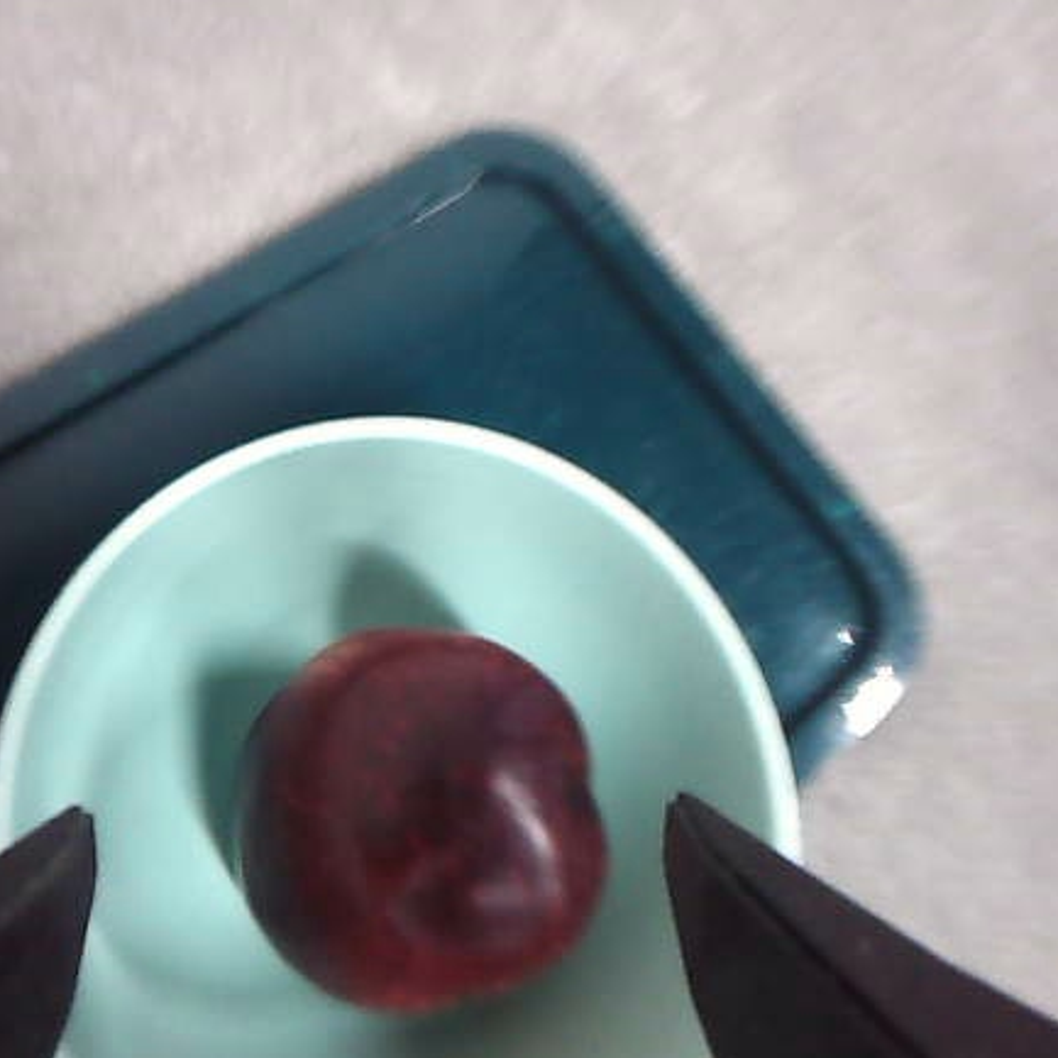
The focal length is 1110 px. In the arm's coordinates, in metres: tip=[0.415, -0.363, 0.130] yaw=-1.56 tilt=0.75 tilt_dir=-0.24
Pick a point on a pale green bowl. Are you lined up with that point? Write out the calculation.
Pale green bowl: pixel (199, 592)
Spot straight below the gripper: (335, 866)
Error right in the picture ≈ -0.020 m
Error up in the picture ≈ 0.052 m
Picture right, in the arm's axes = (cos(yaw), sin(yaw)) = (cos(-1.56), sin(-1.56)) = (0.011, -1.000)
Picture up, in the arm's axes = (-sin(yaw), cos(yaw)) = (1.000, 0.011)
Move = error right × picture right + error up × picture up = -0.020 × (0.011, -1.000) + 0.052 × (1.000, 0.011) = (0.052, 0.021) m
Goal = tip + move = (0.415, -0.363) + (0.052, 0.021) = (0.467, -0.342) m
Length of the move = √(0.052² + 0.021²) = 0.056 m
Lined up (within 0.02 m)? 0.056 ≥ 0.02, so no
